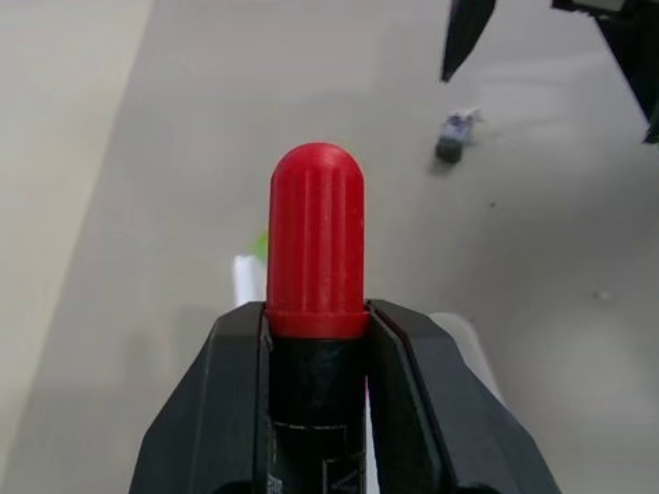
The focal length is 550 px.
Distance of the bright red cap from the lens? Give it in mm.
92 mm
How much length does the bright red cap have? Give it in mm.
34 mm
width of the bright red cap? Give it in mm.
17 mm
